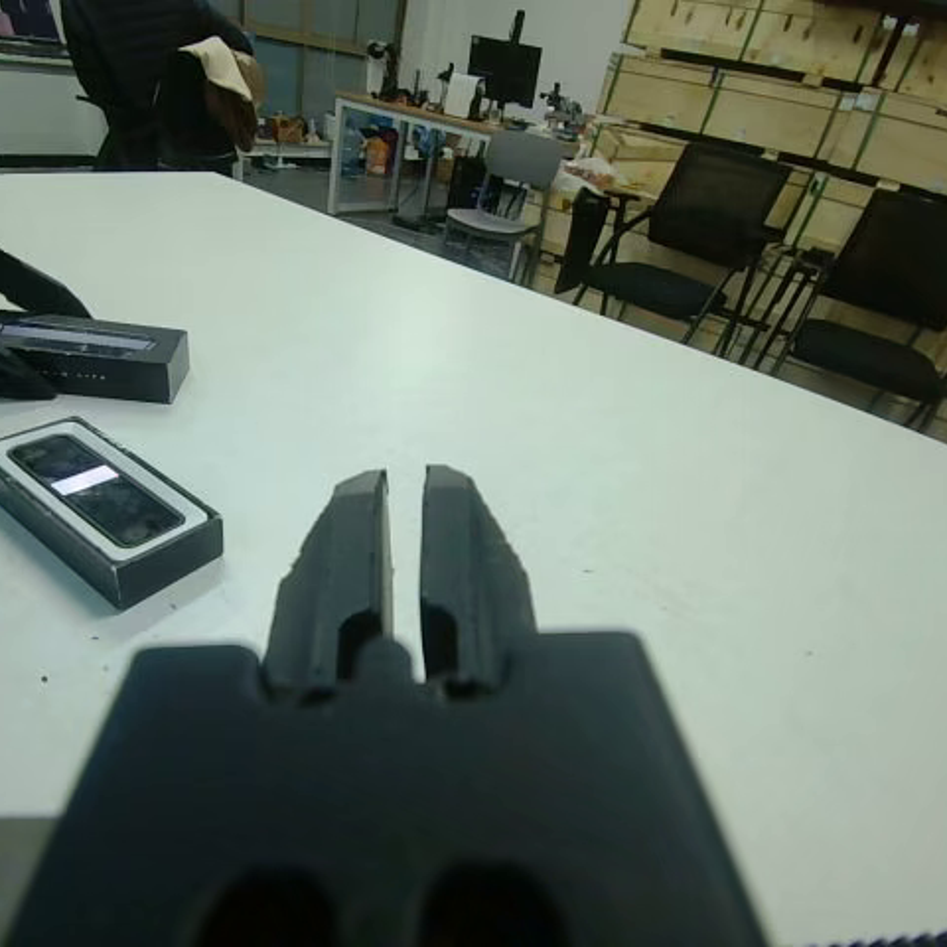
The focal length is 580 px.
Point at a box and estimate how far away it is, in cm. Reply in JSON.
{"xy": [109, 513], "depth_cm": 23.1}
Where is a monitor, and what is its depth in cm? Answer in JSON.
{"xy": [508, 64], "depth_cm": 327.4}
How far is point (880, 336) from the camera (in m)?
2.028
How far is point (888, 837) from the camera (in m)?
0.195
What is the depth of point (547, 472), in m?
0.351
